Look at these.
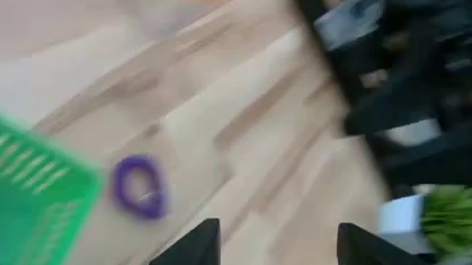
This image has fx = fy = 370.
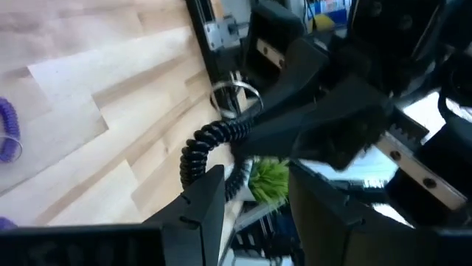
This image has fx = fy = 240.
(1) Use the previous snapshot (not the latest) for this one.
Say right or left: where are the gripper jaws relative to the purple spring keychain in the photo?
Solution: right
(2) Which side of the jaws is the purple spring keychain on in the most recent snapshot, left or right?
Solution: left
